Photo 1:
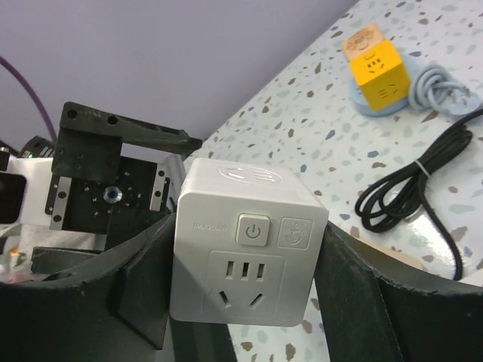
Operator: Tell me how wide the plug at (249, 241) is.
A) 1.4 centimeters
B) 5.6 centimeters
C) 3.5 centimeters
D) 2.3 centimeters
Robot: B
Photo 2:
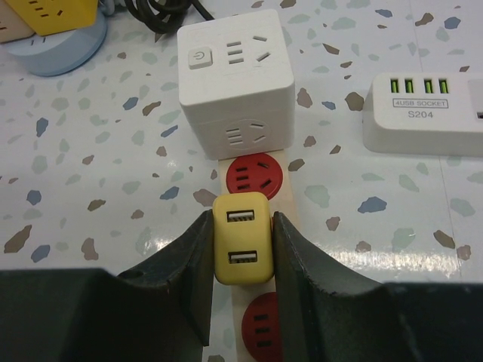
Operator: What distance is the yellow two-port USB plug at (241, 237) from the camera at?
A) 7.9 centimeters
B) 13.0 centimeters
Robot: B
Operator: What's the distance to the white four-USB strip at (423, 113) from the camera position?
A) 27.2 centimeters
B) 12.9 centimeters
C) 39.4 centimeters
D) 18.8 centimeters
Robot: D
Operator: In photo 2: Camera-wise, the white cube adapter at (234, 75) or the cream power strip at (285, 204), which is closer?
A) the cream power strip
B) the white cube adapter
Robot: B
